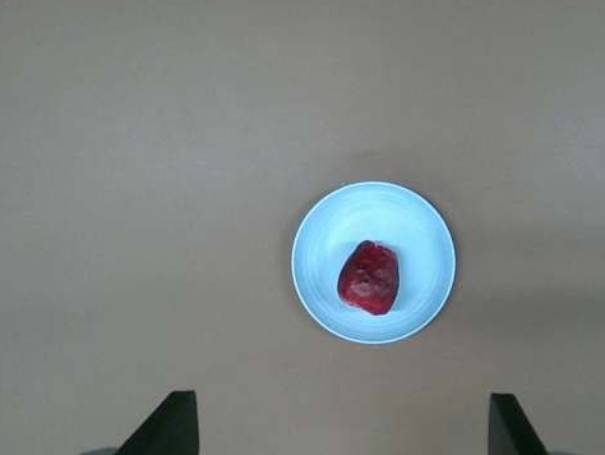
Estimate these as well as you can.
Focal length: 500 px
Depth to the dark red apple near (370, 276), please.
~21.4 inches.
By how much, and which way, is the dark red apple near (370, 276) off to the side of the gripper?
Right: 0.2 inches.
